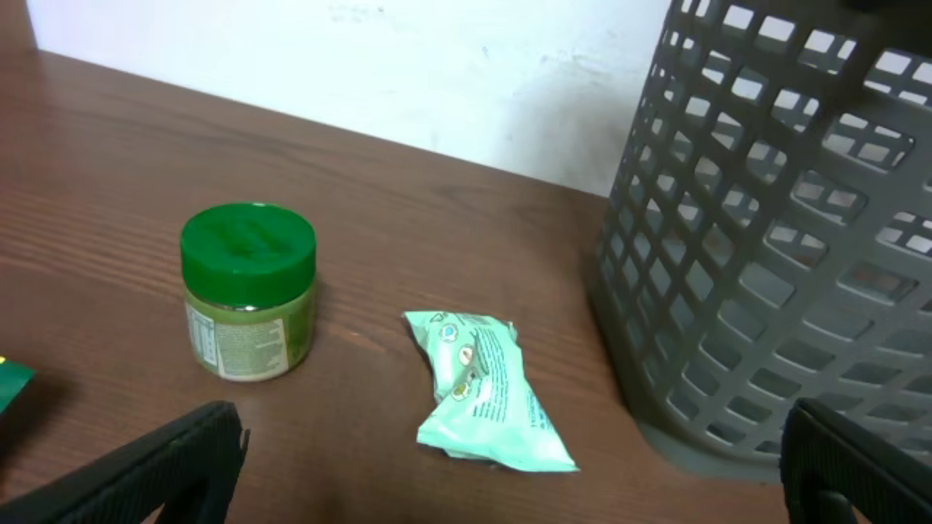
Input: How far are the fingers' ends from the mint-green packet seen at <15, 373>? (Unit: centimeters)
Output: 21.6
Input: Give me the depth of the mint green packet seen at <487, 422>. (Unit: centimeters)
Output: 24.0
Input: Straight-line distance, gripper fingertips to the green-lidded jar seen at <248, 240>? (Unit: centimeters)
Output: 19.1
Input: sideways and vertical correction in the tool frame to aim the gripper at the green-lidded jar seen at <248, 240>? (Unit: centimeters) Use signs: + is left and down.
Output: 11.4, 2.4
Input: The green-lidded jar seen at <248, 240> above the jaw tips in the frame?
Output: yes
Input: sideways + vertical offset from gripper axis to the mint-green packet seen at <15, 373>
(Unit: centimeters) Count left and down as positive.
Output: 19.1, 5.6
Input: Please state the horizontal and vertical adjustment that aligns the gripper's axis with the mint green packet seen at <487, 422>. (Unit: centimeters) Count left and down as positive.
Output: -0.9, 10.7
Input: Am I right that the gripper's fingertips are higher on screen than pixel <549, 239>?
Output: no
